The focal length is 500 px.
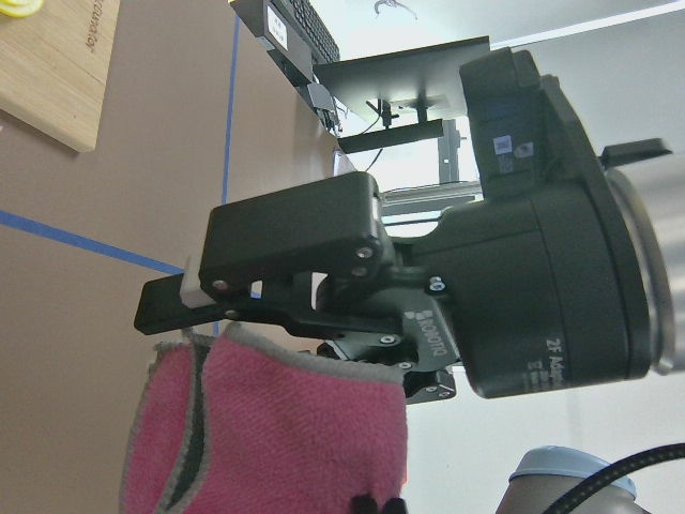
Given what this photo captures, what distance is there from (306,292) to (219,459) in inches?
2.19

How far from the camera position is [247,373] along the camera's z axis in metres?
0.147

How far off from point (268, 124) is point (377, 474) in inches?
28.48

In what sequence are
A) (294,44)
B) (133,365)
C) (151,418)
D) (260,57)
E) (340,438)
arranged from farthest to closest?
(294,44)
(260,57)
(133,365)
(151,418)
(340,438)

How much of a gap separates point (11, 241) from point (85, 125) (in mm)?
116

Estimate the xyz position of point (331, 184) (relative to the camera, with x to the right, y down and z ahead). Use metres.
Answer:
(-0.004, -0.023, 0.153)

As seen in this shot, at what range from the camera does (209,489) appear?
0.143m

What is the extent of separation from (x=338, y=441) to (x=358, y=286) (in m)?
0.046

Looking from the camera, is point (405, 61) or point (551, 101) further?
point (405, 61)

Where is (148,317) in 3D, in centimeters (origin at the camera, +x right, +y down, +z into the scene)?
(-6.9, 2.0, 17.7)

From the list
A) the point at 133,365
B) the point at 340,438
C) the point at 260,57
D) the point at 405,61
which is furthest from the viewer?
the point at 405,61

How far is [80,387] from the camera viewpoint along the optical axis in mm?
412

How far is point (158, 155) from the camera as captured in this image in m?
0.531

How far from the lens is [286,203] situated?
0.505 ft

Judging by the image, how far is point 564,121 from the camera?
171 mm

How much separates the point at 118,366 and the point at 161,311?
31.8 cm

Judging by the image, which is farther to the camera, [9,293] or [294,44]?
[294,44]

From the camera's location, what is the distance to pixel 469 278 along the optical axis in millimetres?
153

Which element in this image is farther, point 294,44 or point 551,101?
point 294,44

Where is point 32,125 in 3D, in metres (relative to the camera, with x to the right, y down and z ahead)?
(-0.241, -0.104, 0.385)

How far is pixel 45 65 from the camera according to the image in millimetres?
384

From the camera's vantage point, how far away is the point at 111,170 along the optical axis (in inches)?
18.27

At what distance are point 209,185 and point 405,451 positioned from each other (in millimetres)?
532
